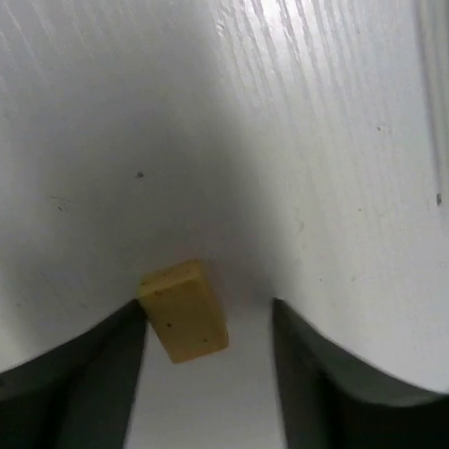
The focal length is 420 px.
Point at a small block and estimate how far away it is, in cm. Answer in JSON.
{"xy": [176, 296], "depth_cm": 13.6}
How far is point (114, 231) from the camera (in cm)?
13.5
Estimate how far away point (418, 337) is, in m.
0.17
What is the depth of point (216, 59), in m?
0.11
